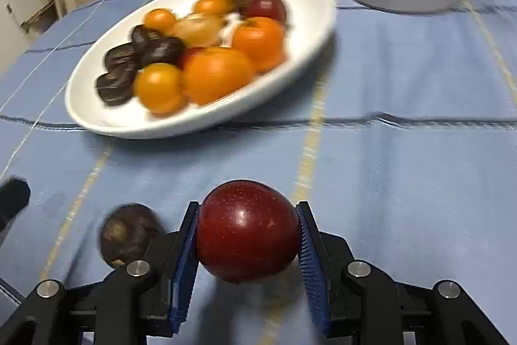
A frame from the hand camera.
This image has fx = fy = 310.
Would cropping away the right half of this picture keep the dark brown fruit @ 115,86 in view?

Yes.

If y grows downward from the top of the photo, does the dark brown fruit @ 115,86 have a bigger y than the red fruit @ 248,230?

No.

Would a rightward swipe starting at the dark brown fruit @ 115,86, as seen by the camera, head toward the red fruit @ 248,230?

Yes.

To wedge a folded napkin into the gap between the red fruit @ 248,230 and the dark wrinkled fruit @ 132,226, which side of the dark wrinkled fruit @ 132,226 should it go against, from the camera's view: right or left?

Right.

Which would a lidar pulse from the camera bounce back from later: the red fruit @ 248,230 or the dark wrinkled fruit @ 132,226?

The dark wrinkled fruit.

